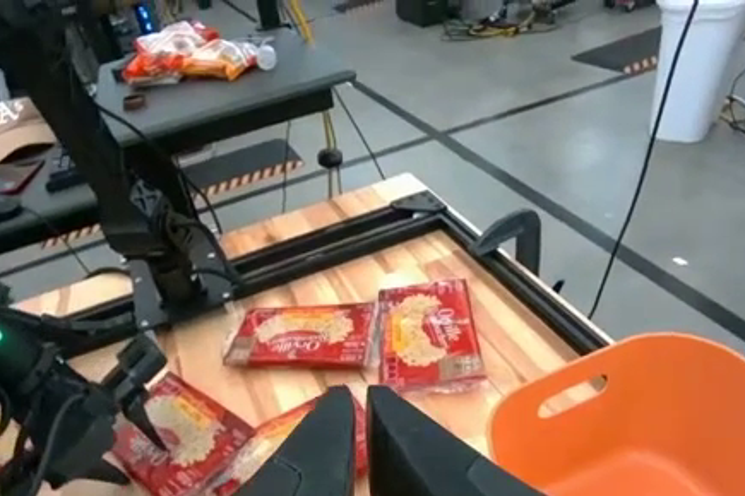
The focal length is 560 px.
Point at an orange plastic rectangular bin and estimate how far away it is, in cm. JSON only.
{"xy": [697, 443], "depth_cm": 40.8}
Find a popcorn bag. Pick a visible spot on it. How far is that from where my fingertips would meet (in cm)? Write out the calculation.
Where the fingertips would meet: pixel (363, 405), depth: about 10.9 cm
Popcorn bag: pixel (430, 356), depth: about 57.4 cm
Ahead = object depth - fingertip depth = 57.4 - 10.9 = 46.5 cm
Right of the fingertips: about 11.5 cm
Down from the fingertips: about 2.9 cm
Distance = sqrt(ahead^2 + right^2 + down^2) = sqrt(46.5^2 + 11.5^2 + 2.9^2) = 48.0 cm
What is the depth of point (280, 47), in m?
1.14
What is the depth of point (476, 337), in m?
0.58
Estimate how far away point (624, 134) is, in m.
2.68
